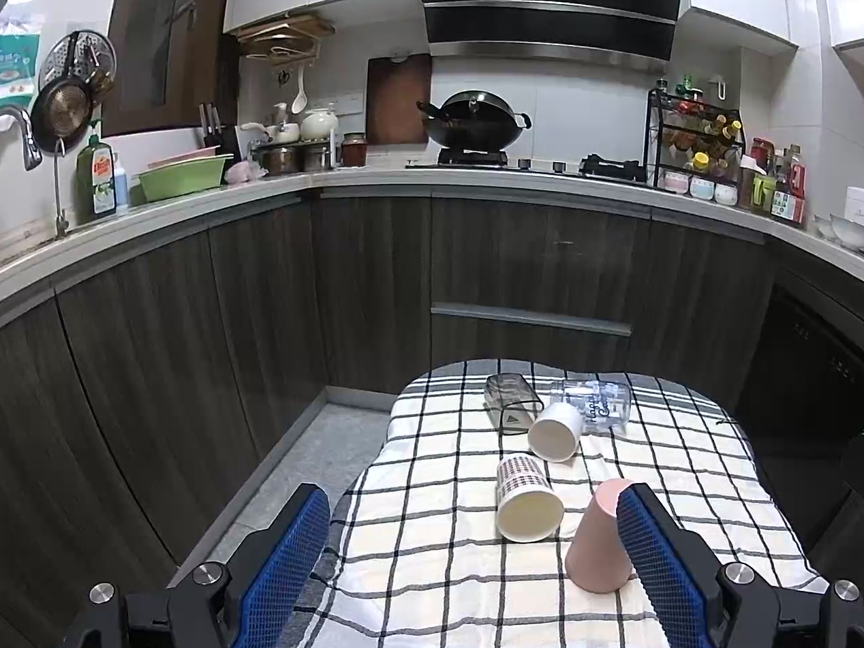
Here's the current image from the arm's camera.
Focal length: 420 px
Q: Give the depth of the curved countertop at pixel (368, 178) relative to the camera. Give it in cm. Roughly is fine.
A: 105 centimeters
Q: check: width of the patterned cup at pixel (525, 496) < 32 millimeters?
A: no
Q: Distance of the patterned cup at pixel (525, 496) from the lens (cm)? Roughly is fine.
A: 42 centimeters
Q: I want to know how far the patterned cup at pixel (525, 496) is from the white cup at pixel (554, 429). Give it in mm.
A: 148 millimeters
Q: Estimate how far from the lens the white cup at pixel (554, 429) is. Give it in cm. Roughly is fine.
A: 54 centimeters
